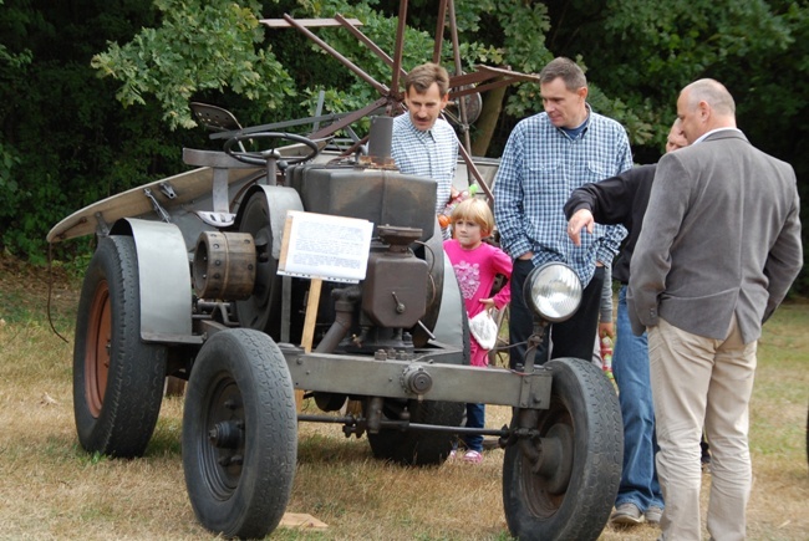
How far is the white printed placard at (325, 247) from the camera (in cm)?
701.0
